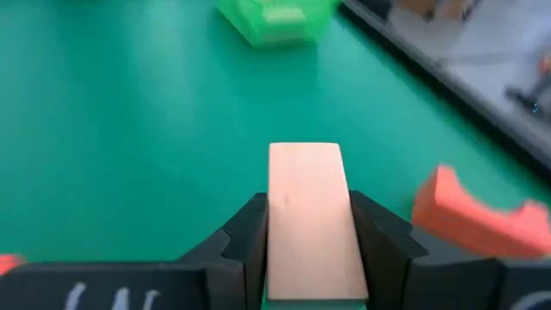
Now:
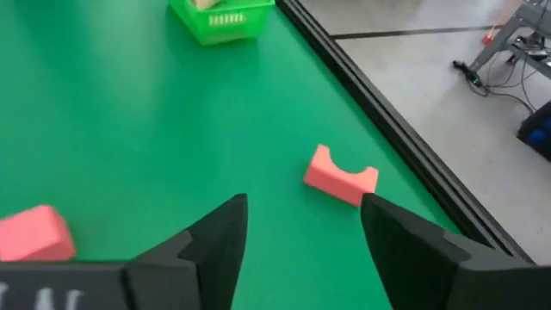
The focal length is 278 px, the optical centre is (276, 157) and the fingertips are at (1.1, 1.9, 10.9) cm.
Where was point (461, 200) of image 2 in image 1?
out of view
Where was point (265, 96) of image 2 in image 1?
[335, 106]
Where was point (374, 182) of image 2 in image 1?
[543, 229]
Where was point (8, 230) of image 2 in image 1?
out of view
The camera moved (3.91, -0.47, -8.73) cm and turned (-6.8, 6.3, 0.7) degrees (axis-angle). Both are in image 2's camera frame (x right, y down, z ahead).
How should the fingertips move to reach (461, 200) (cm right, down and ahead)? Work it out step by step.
Same point in image 1: out of view, so can't triangulate
Depth by eye ~ 28.4 cm
Right of the camera ~ 19.1 cm
Down from the camera ~ 4.4 cm
Offset = (right, down, depth) - fingertips = (19.1, 4.4, 28.4) - (1.1, 1.9, 10.9) = (18.0, 2.5, 17.5) cm
Would the fingertips close on that exact spot? no
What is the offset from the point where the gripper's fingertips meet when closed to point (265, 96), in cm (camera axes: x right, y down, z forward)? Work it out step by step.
Same point in image 1: (335, 106)
Lens distortion: small
Without the rotation = (335, 106) rotated by (6.8, -6.3, -0.7) degrees = (304, 72)
Shift in x = 304 - 265 = 39 px
Pixels from centre = 304 - 276 = 28 px
Depth = (focal length * move right - pixels from centre * move ahead) / shift = (278 * 3.91 - 28 * (-8.73)) / 39 = (1086.98 - (-244.44)) / 39 = 1331.42 / 39 = 34.1 cm
Right of the camera = (x - centre x) * depth / focal length = (265 - 276) * 34.1 / 278 = -1.3 cm
Down from the camera = (y - centre y) * depth / focal length = (96 - 157) * 34.1 / 278 = -7.5 cm
Offset = (right, down, depth) - fingertips = (-1.3, -7.5, 34.1) - (1.1, 1.9, 10.9) = (-2.4, -9.4, 23.2) cm
Would the fingertips close on that exact spot? no
